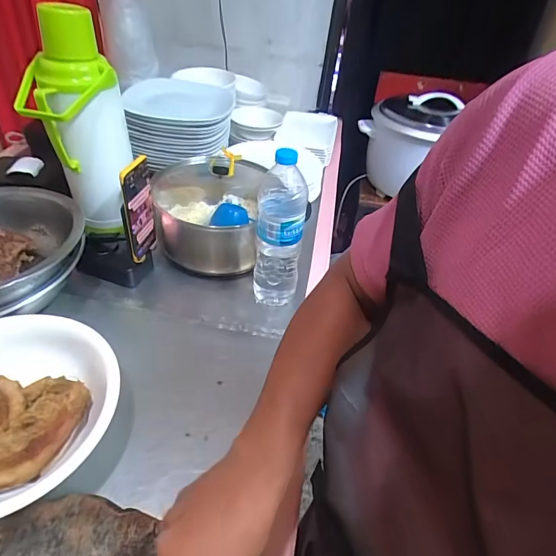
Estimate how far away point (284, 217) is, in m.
0.588
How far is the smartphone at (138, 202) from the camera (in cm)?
63.0
